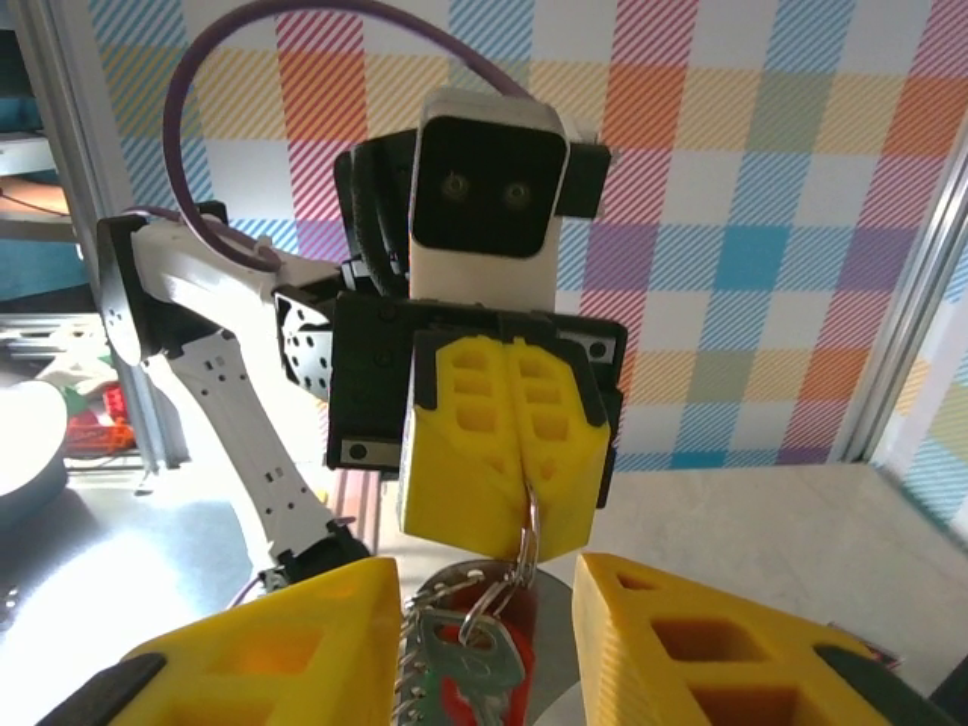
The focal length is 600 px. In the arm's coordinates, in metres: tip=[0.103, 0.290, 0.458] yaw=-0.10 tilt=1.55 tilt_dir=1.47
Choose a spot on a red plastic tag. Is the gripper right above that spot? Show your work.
Red plastic tag: pixel (519, 617)
Going straight down, the gripper lands: below the picture
Error right in the picture ~ 0.009 m
Error up in the picture ~ 0.021 m
Picture right, in the arm's axes = (cos(yaw), sin(yaw)) = (cos(-0.10), sin(-0.10)) = (0.995, -0.100)
Picture up, in the arm's axes = (-sin(yaw), cos(yaw)) = (0.100, 0.995)
Move = error right * picture right + error up * picture up = 0.009 * (0.995, -0.100) + 0.021 * (0.100, 0.995) = (0.011, 0.020) m
New position = tip + move = (0.103, 0.290) + (0.011, 0.020) = (0.114, 0.310) m
Distance to move = sqrt(0.011**2 + 0.020**2) = 0.023 m
Lined up (within 0.02 m)? 0.023 >= 0.02, so no
